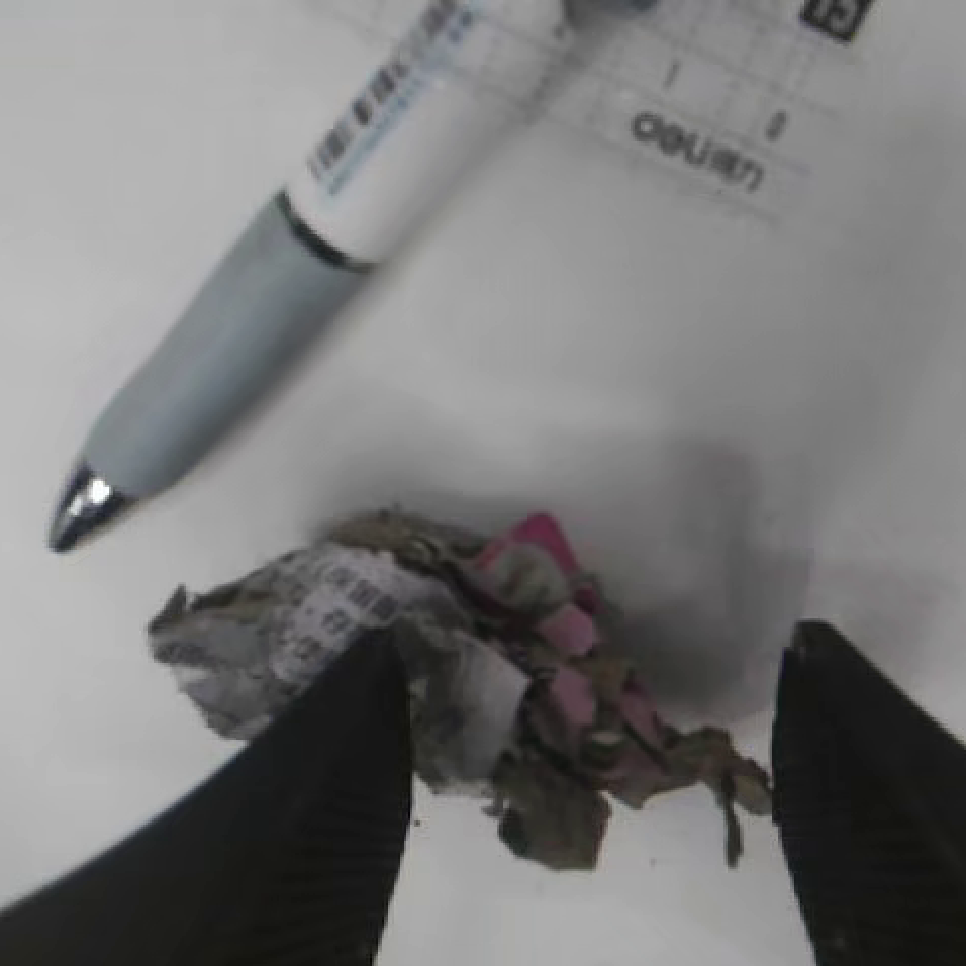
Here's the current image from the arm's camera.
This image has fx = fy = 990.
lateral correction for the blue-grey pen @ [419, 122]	15 millimetres left
